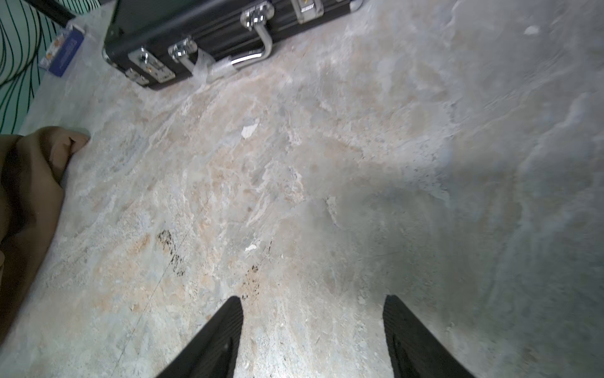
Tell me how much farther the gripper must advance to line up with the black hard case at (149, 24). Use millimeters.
208 mm
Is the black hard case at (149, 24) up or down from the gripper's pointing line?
up
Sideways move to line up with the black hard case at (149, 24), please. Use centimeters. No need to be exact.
17 cm left
